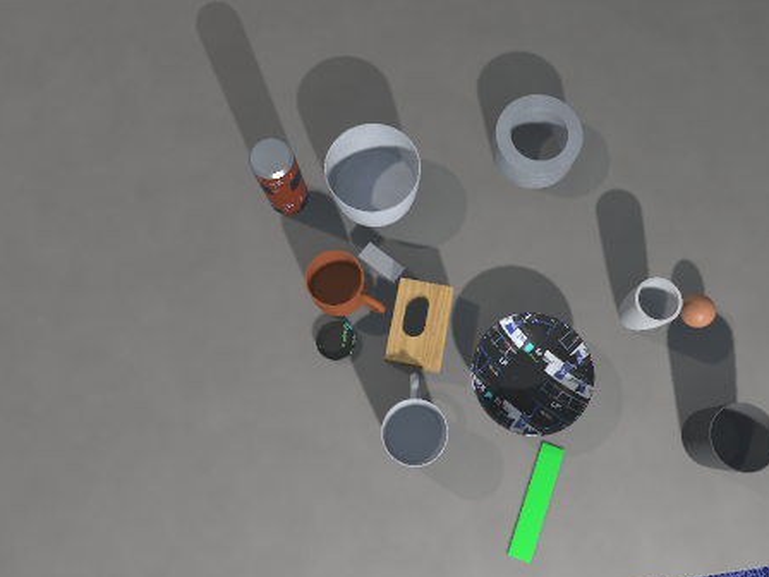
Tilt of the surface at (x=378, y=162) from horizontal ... 0°
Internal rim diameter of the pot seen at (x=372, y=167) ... 117 millimetres
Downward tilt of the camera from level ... 77°
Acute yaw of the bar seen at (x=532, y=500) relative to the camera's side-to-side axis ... 69°
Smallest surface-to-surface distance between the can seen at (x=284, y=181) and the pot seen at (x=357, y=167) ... 29 millimetres
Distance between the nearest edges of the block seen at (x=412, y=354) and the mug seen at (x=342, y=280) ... 11 millimetres
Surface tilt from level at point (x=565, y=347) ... 47°
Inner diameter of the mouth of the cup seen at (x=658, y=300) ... 47 millimetres
